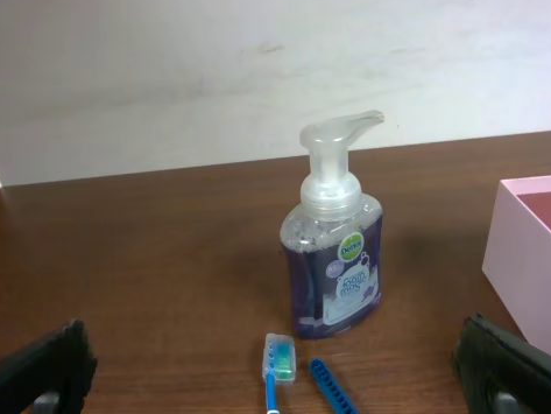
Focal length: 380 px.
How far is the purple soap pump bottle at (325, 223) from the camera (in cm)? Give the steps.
Physical size ≈ 7.0 cm
Endpoints: (283, 223), (380, 225)
Apparent size = √((380 − 283)² + (225 − 223)²) = 97 px
Distance from the camera = focal length × physical size / apparent size = 380 × 7.0 / 97 = 27.4 cm
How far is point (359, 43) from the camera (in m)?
0.54
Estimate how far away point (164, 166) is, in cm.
65.3
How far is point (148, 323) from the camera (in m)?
0.34
